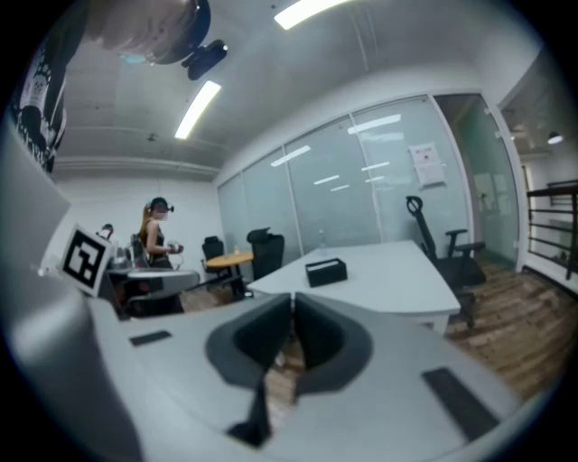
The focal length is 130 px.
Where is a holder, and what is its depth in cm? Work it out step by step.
Pixel: (326, 271)
Edge pixels: (307, 276), (346, 268)
Size in pixels = √((346 − 307)² + (276 − 268)²) = 40 px
Physical size ≈ 19.9 cm
Distance = focal length × physical size / size in pixels = 130 × 19.9 / 40 = 64.7 cm
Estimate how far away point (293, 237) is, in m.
2.040
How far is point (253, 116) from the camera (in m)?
2.262
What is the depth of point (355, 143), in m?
1.405
